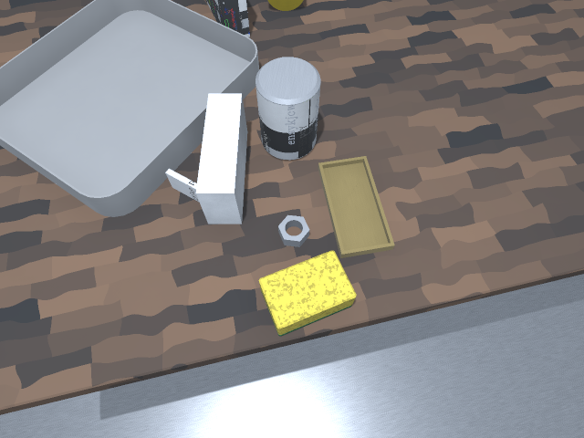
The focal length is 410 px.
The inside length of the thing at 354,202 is 5 in.
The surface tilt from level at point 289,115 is 90°.
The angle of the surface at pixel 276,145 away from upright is 0°.
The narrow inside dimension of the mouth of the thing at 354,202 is 2 in.
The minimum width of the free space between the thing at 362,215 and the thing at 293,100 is 1 in.
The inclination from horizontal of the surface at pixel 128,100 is 0°.
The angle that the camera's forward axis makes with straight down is 28°.
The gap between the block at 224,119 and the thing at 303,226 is 2 in.
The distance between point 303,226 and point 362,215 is 3 in.
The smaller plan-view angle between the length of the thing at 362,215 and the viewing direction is 10°.
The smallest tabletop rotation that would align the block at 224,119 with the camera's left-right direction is 90°.
